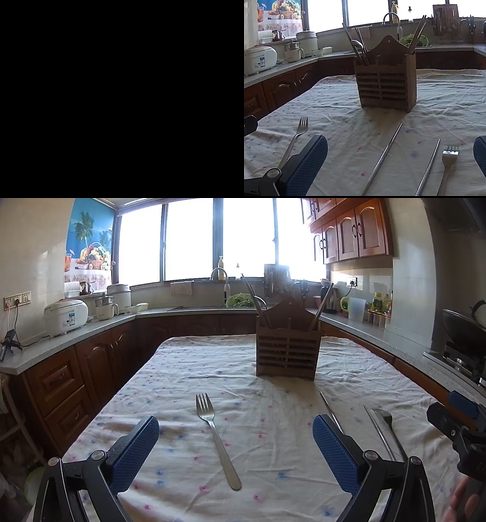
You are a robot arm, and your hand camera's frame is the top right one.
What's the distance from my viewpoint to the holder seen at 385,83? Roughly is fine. roughly 42 centimetres
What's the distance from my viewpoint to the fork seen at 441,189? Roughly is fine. roughly 18 centimetres
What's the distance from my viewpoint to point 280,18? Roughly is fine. roughly 191 centimetres
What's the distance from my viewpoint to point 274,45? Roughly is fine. roughly 171 centimetres
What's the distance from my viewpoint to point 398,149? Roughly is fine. roughly 28 centimetres
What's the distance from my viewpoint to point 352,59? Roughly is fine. roughly 153 centimetres
